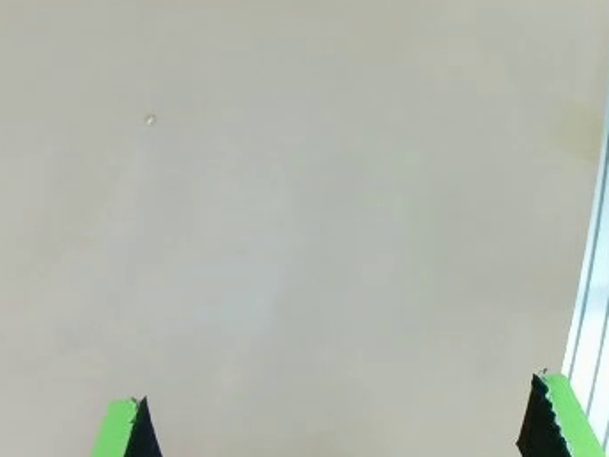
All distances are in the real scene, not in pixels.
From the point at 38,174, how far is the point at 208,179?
0.102m

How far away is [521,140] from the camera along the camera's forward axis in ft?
1.437

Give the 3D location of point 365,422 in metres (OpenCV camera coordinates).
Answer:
(0.036, 0.114, 0.365)

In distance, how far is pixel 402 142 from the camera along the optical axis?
1.362 feet

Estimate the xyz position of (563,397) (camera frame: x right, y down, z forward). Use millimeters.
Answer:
(53, 34, 120)

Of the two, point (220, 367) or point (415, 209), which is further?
point (415, 209)

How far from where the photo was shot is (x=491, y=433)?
1.250 feet

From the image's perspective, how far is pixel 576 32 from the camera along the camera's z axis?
480 millimetres

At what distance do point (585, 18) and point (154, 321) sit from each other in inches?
16.42

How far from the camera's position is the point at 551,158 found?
0.442 meters

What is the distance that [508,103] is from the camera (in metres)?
0.444

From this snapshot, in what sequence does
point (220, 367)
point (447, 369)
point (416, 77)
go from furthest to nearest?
point (416, 77), point (447, 369), point (220, 367)

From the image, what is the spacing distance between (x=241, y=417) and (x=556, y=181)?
0.896 ft

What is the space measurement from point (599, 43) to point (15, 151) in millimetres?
452

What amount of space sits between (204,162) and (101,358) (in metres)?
0.130

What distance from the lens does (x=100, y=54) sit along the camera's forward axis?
15.06 inches

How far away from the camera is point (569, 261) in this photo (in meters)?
0.425

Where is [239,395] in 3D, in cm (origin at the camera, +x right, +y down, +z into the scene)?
(-3.6, 9.4, 35.2)

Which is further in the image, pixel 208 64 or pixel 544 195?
pixel 544 195

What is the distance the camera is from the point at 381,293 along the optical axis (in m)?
0.386

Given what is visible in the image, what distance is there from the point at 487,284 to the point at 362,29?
19.3 cm

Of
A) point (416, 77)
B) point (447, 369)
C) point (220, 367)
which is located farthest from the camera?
point (416, 77)

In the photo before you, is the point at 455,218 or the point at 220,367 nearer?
the point at 220,367
